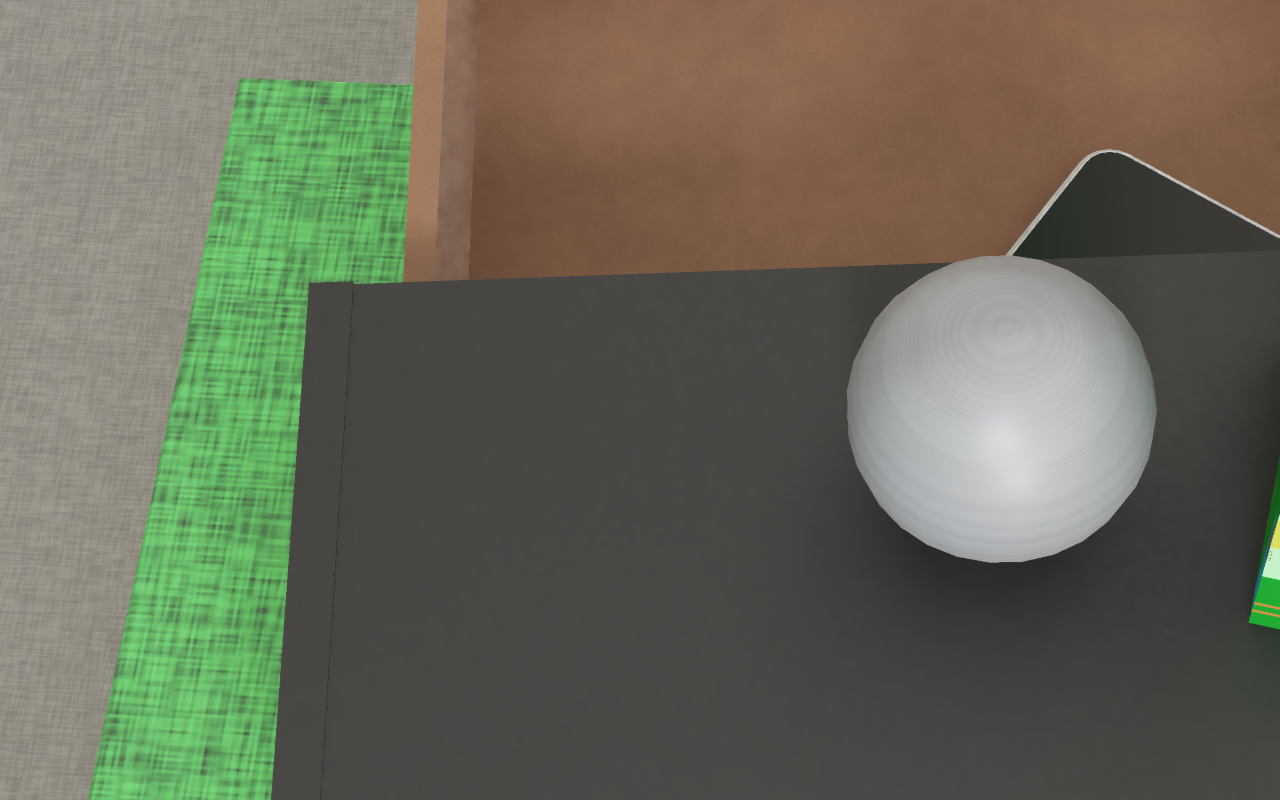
- What's the distance from my viewpoint to the spot at x=594, y=303?
(A) 656 mm
(B) 395 mm
- (A)
- What is the distance between the camera and the spot at x=1061, y=347?
(A) 381 mm
(B) 566 mm
(C) 173 mm
(D) 257 mm
- (B)
- delta depth the spot at x=283, y=445 vs the ball at x=1001, y=409?
(A) 810 mm
(B) 198 mm
(C) 507 mm
(D) 317 mm
- (C)
- What's the camera depth reading for the spot at x=847, y=570?
(A) 616 mm
(B) 1243 mm
- (A)
- Does the gap between the lens and the spot at x=1119, y=4 exceed 1000 mm?
(A) No
(B) Yes
- (A)
